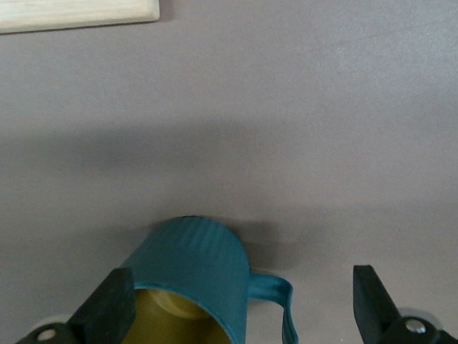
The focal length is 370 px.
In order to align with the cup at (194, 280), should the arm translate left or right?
left
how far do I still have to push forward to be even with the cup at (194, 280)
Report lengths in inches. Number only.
0.5
